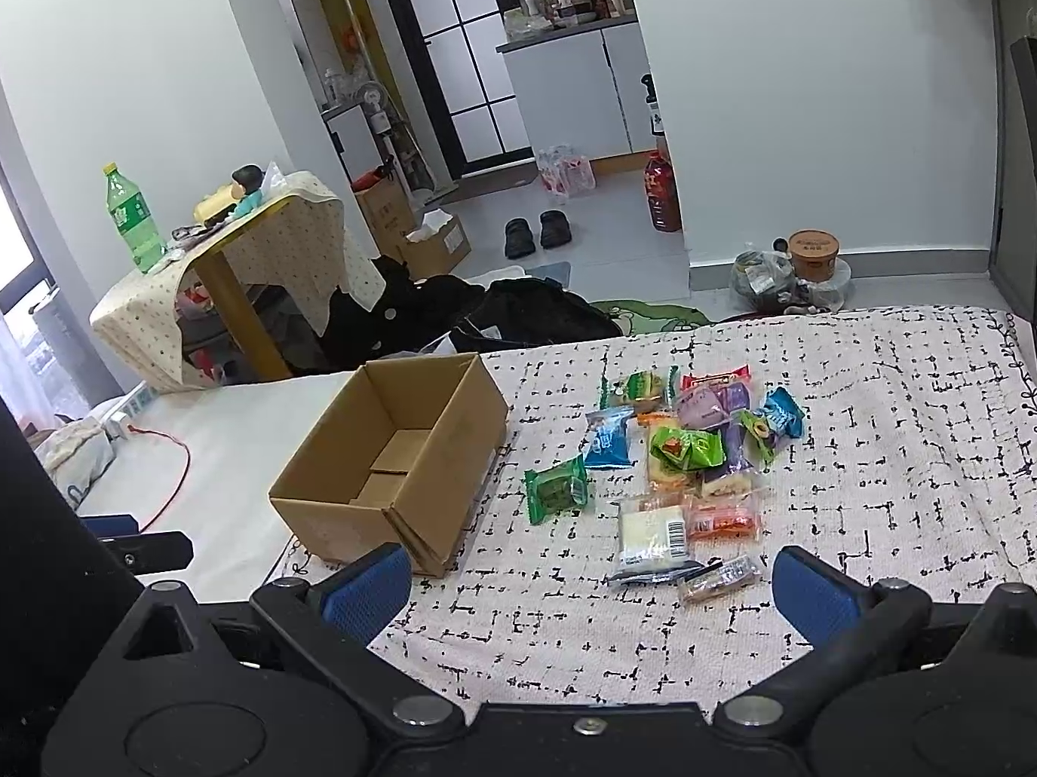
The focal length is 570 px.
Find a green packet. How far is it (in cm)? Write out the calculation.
Location: (556, 491)
Edges: (526, 499), (588, 480)
Span in the image = √((588 - 526)² + (499 - 480)²) = 65 px
Real span ≈ 5.7 cm
Depth = focal length × real span / span in the image = 570 × 5.7 / 65 = 50.0 cm
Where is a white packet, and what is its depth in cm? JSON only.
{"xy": [652, 535], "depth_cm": 41.5}
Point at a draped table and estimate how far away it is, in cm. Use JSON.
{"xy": [221, 279], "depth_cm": 98.4}
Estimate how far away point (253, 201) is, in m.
0.85
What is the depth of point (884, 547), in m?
0.37
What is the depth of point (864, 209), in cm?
135.2
